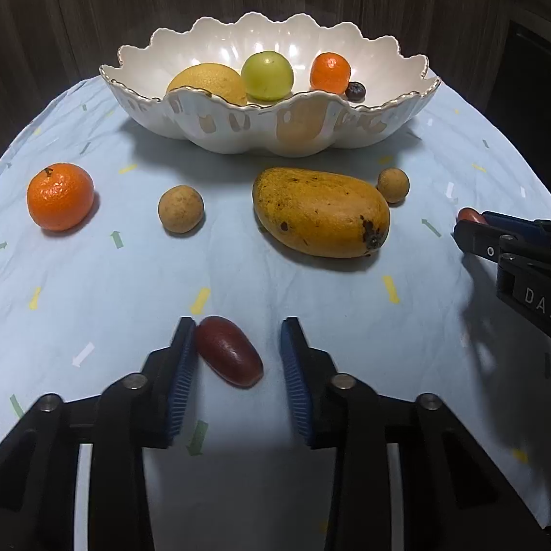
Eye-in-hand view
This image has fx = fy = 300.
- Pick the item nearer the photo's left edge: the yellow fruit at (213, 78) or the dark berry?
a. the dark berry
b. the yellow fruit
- b
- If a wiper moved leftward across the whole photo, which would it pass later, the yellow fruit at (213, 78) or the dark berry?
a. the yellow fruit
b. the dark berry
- a
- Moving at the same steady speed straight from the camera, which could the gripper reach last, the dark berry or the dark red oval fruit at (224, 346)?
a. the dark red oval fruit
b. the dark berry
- b
